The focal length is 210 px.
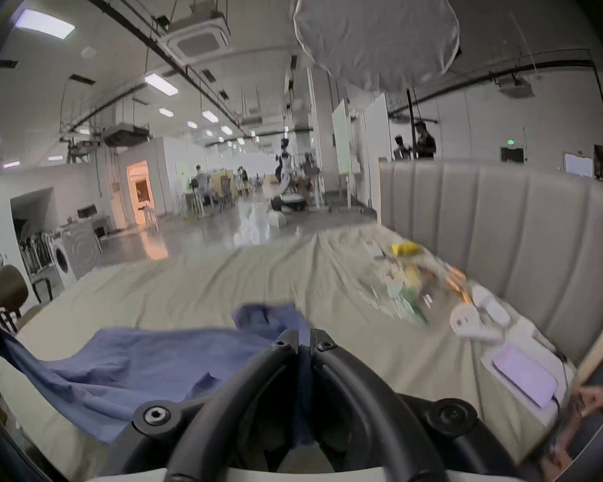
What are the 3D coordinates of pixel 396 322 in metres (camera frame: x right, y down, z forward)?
(0.208, 0.178, 0.399)

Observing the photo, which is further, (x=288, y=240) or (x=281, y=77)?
(x=281, y=77)

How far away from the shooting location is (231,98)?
6.41 metres

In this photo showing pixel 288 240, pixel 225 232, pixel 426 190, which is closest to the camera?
pixel 426 190

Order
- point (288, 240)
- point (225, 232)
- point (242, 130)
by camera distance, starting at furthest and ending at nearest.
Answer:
point (242, 130)
point (225, 232)
point (288, 240)

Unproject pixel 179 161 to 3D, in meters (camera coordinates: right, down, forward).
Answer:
(-4.471, -2.924, 6.332)

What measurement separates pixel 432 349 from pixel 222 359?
0.39 meters

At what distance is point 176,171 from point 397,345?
7956mm

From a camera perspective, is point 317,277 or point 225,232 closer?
point 317,277

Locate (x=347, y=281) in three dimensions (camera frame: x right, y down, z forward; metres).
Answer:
(0.135, 0.119, 0.587)

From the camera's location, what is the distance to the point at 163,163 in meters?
5.75

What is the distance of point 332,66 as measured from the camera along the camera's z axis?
884mm

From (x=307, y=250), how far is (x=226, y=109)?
7902mm

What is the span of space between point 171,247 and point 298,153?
18.259 feet

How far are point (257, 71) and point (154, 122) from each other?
4.11 m

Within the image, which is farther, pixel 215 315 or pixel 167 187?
pixel 167 187

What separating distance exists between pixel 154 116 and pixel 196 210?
4.24m

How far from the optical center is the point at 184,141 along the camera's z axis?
6.36 metres

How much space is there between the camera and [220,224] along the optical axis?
4090 mm

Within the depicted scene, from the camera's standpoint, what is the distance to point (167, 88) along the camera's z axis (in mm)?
3179

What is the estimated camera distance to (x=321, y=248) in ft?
2.84

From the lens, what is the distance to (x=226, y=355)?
324 mm

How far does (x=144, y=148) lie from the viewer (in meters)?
5.40
